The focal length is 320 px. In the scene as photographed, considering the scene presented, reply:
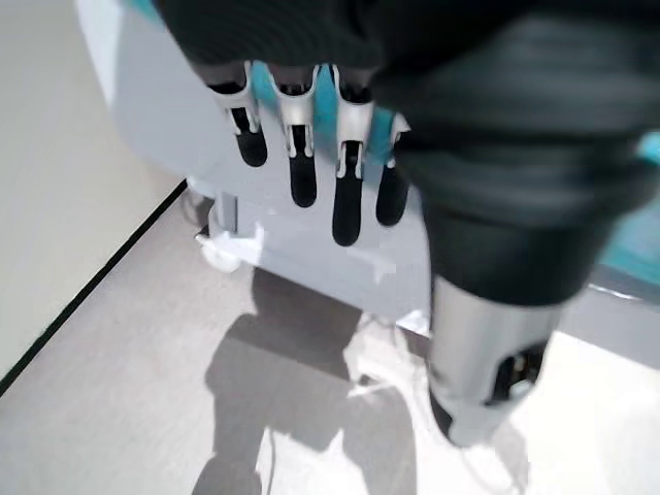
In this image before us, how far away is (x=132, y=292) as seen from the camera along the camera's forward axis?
0.61 m

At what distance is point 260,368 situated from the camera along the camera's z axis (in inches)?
23.58

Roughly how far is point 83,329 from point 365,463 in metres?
0.56

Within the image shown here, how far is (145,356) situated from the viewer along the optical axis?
57.3cm

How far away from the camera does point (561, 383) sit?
713 millimetres

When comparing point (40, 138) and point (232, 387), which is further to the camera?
point (232, 387)

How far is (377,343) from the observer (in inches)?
26.21

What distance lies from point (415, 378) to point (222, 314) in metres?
0.41

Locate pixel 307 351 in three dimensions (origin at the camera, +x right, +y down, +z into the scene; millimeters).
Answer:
(-34, 156, 631)

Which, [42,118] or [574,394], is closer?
[42,118]

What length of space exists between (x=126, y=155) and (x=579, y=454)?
1.04 metres

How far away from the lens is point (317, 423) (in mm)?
575

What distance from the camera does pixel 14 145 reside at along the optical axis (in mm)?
395

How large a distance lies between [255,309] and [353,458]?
12.90 inches

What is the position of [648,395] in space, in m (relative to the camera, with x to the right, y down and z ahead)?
(0.764, 0.289, 0.750)

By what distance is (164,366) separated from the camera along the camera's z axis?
572 mm

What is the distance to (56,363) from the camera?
1.781 feet

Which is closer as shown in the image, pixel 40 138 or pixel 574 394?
pixel 40 138

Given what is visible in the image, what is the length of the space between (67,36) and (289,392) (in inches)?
23.92

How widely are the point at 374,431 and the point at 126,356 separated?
0.47 meters

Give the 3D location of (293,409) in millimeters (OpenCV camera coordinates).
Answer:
(-57, 249, 577)
